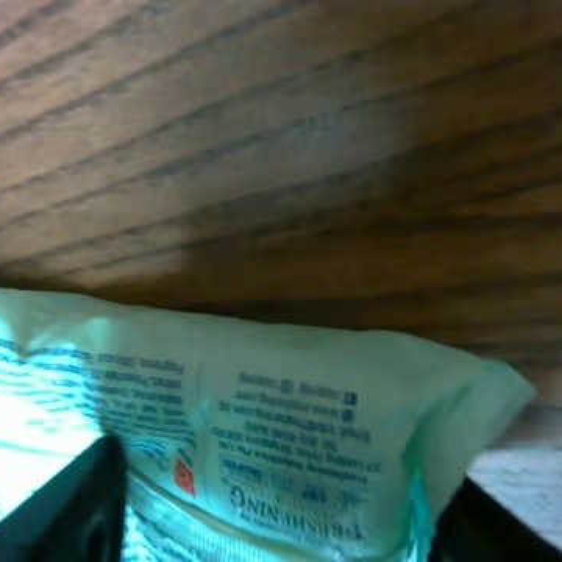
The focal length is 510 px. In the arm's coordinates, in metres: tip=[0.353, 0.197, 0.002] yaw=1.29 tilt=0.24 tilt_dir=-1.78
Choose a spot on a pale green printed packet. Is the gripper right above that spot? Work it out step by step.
Pale green printed packet: at (303, 434)
Spot straight below the gripper: (274, 464)
Gap right in the image ~ 0.007 m
Gap up in the image ~ 0.019 m
Image right, in the arm's axes = (cos(yaw), sin(yaw)) = (cos(1.29), sin(1.29)) = (0.277, 0.961)
Image up, in the arm's axes = (-sin(yaw), cos(yaw)) = (-0.961, 0.277)
Move = gap right * image right + gap up * image up = 0.007 * (0.277, 0.961) + 0.019 * (-0.961, 0.277) = (-0.016, 0.012) m
Target = tip + move = (0.353, 0.197) + (-0.016, 0.012) = (0.337, 0.209) m
Distance to move = sqrt((-0.016)**2 + 0.012**2) = 0.02000 m
Lined up (within 0.02 m)? 0.02000 >= 0.02, so no
